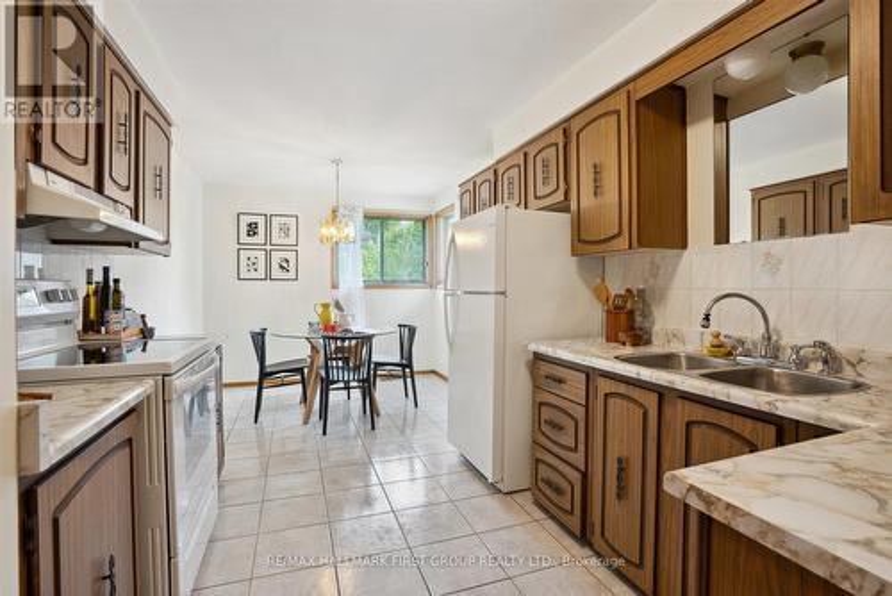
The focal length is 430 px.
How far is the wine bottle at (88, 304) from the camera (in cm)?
191.1
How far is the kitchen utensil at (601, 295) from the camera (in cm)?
248.6
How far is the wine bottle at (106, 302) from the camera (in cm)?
197.6
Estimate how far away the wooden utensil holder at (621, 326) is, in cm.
229.5
